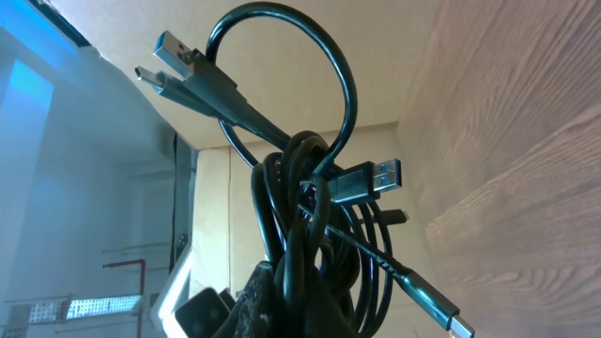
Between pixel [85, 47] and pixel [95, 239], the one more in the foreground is pixel [95, 239].
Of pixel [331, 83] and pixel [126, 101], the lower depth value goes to pixel [331, 83].
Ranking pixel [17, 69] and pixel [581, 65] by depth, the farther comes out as pixel [17, 69].
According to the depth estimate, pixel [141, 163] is 370 centimetres from the camera.
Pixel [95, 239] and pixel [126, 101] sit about 172 centimetres from each other.
